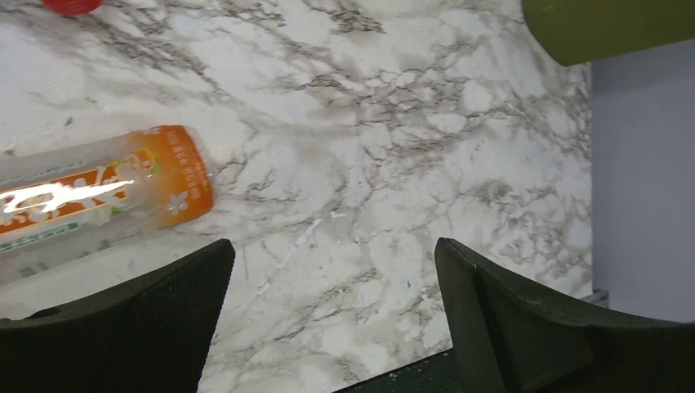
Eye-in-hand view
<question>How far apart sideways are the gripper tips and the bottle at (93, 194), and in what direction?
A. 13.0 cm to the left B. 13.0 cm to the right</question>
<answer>A. 13.0 cm to the left</answer>
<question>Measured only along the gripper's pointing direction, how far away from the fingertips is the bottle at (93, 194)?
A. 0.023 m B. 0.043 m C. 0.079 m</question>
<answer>B. 0.043 m</answer>
